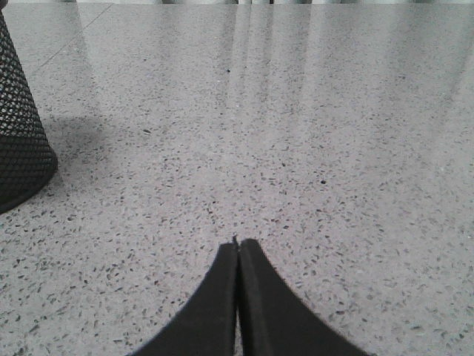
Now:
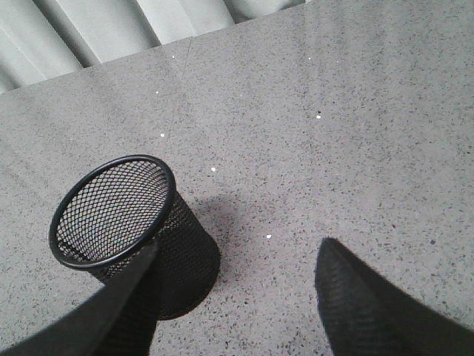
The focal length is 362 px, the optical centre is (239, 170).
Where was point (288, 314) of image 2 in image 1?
[125, 235]
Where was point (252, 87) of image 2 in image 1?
[163, 44]
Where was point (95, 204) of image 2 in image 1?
out of view
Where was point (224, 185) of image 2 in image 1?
[95, 109]
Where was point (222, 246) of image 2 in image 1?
[64, 161]
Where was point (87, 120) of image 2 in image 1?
out of view
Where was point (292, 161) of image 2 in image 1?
[187, 101]
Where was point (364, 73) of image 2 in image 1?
[281, 53]
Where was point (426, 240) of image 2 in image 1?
[316, 179]
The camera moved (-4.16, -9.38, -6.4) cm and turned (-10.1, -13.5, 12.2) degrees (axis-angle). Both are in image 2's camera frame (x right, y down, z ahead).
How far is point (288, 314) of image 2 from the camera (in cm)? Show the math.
Same point in image 1: (125, 235)
Lens distortion: small
Without the rotation = (125, 235) rotated by (10.1, 13.5, -12.2) degrees = (223, 182)
Disparity in y = 182 - 314 = -132 px
Pixels from centre = 182 - 170 = 12 px
Depth = (focal length * move down - pixels from centre * move ahead) / disparity = (362 * (-9.38) - 12 * (-6.4)) / (-132) = (-3395.56 - (-76.8)) / (-132) = -3318.76 / (-132) = 25.1 cm
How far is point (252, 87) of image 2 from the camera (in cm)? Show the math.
Same point in image 1: (163, 44)
Lens distortion: small
Without the rotation = (163, 44) rotated by (10.1, 13.5, -12.2) degrees = (214, -16)
Disparity in y = -16 - 87 = -103 px
Pixels from centre = -16 - 170 = -186 px
Depth = (focal length * move down - pixels from centre * move ahead) / disparity = (362 * (-9.38) - (-186) * (-6.4)) / (-103) = (-3395.56 - 1190.4) / (-103) = -4585.96 / (-103) = 44.5 cm
